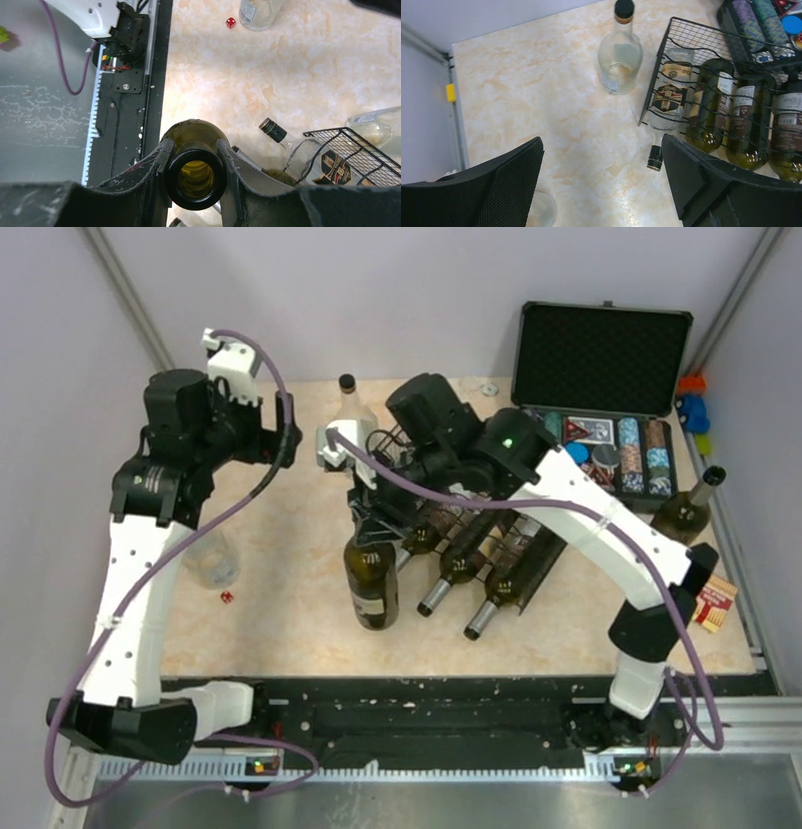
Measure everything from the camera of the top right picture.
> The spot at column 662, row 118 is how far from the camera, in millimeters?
The depth is 432 millimeters.
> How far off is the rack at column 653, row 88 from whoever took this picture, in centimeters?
Approximately 38.4 centimeters.
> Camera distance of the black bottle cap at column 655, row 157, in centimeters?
The black bottle cap at column 655, row 157 sits about 41.3 centimeters away.
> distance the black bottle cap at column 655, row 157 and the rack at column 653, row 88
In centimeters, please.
Approximately 13.9 centimeters.
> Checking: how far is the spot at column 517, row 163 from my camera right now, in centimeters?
Roughly 10.2 centimeters.
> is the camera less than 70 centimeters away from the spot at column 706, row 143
Yes
